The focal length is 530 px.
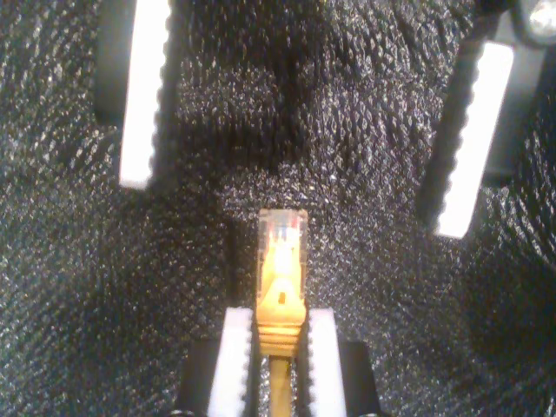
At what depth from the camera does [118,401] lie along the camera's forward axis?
1.264 feet

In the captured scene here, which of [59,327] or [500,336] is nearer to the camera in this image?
[59,327]

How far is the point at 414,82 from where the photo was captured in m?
0.44

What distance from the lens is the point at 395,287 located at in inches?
16.57

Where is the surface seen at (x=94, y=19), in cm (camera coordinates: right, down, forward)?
(-14.4, -14.2, 40.5)

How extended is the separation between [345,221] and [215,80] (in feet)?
0.49

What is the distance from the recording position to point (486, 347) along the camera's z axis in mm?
425

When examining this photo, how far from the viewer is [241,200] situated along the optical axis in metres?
0.41

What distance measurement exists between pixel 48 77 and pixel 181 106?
0.10 m

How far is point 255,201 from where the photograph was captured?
1.351ft

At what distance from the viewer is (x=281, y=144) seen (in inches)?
16.40

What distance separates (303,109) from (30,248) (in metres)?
0.23

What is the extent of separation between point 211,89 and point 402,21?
16.7cm

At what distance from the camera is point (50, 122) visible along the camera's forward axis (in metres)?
0.40

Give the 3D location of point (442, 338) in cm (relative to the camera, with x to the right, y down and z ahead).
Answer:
(12.5, 10.4, 42.1)

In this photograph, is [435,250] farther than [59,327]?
Yes

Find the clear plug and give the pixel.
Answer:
(281, 261)

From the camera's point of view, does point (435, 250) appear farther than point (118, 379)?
Yes
